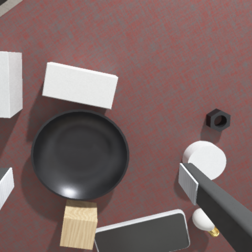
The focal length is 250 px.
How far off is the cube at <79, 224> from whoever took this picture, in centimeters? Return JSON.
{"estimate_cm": 32.4}
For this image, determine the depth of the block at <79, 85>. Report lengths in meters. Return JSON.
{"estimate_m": 0.283}
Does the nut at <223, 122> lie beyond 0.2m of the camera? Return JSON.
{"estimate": true}
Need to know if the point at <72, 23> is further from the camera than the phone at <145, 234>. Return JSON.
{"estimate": false}
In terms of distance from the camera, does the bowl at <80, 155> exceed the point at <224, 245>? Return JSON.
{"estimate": false}
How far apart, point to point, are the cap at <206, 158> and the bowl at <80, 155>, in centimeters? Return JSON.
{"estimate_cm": 17.0}
